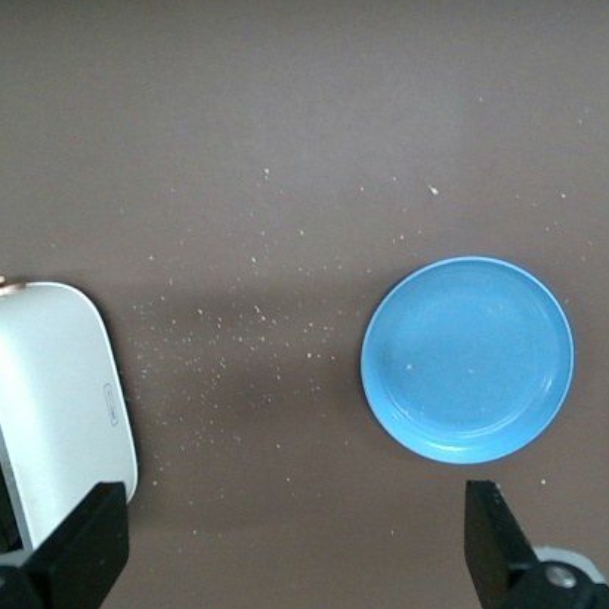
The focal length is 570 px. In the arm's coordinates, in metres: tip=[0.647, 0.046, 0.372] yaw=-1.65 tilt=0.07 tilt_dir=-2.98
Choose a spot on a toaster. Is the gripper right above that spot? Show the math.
Toaster: at (6, 374)
Spot straight below the gripper: (316, 281)
Gap right in the image ≈ -0.206 m
Gap up in the image ≈ -0.031 m
Image right, in the arm's axes = (cos(yaw), sin(yaw)) = (cos(-1.65), sin(-1.65)) = (-0.079, -0.997)
Image up, in the arm's axes = (-sin(yaw), cos(yaw)) = (0.997, -0.079)
Move = gap right × image right + gap up × image up = -0.206 × (-0.079, -0.997) + (-0.031) × (0.997, -0.079) = (-0.015, 0.208) m
New position = tip + move = (0.647, 0.046) + (-0.015, 0.208) = (0.632, 0.254) m
Distance to move = √((-0.015)² + 0.208²) = 0.209 m
Lined up (within 0.02 m)? 0.209 ≥ 0.02, so no
